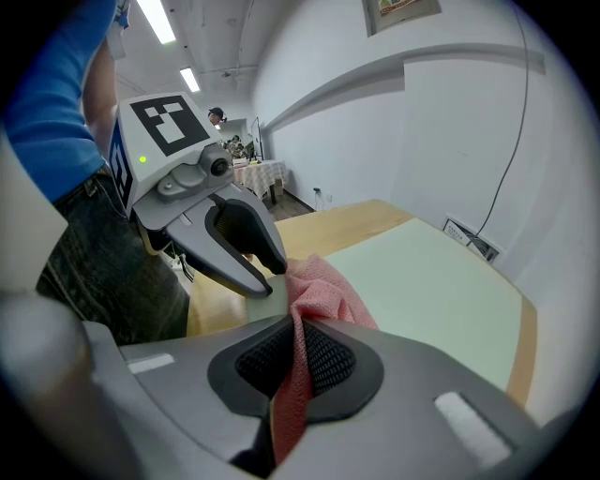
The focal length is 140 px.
(1) What's the spatial distance between the spot at (x=395, y=230) and the spot at (x=396, y=236)? Give it in cm. Tell me briefly.
Solution: About 2.0 cm apart.
(2) What distance separates the spot at (x=262, y=298) from the camera? Give it in cm. Tell me briefly.
Solution: 12.9 cm or so.
(3) Which one is more in the foreground, the spot at (x=388, y=278) or the spot at (x=396, y=236)? Tell me briefly.
Solution: Should be the spot at (x=388, y=278).
(4) In this image, which is closer: the spot at (x=301, y=145) or the spot at (x=252, y=198)? Tell me briefly.
Solution: The spot at (x=252, y=198), by the look of it.
(5) what is distance of the spot at (x=395, y=230) to the camera
Give it in cm. Tell me briefly.
Solution: 21.0 cm, roughly.
(6) Roughly how far is the spot at (x=252, y=198) from the spot at (x=301, y=145) in the actual scene? Give it in cm. Tell me briefly.
Solution: Around 210.6 cm, point to point.
(7) quick q: the spot at (x=364, y=227) under 20 cm from the cam? (yes/no)
Solution: No
